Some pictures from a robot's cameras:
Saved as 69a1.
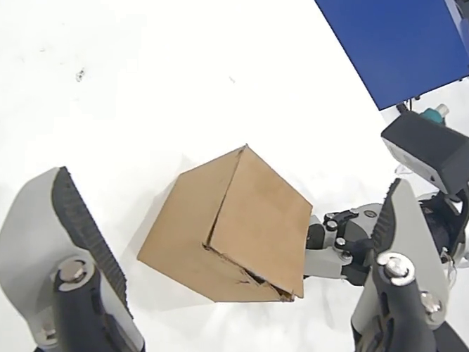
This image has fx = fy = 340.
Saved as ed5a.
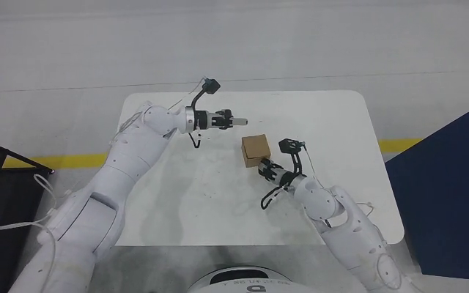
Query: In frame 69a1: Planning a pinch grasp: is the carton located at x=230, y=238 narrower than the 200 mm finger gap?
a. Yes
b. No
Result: a.
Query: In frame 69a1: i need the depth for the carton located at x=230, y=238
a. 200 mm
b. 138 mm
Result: a.
